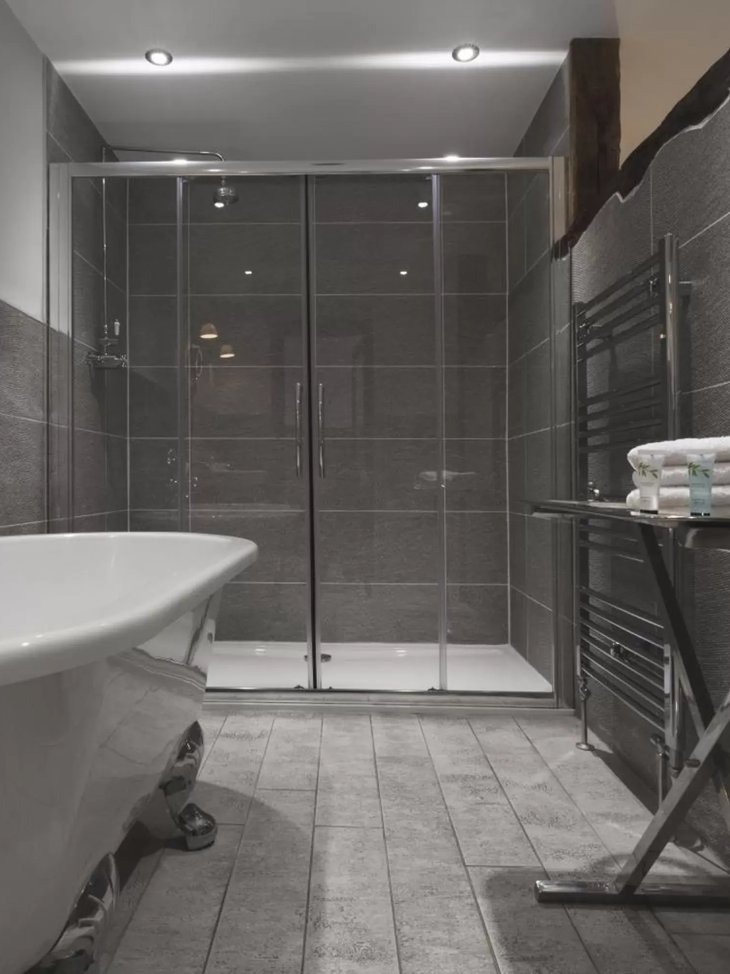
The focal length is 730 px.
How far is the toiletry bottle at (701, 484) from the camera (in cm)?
103.9
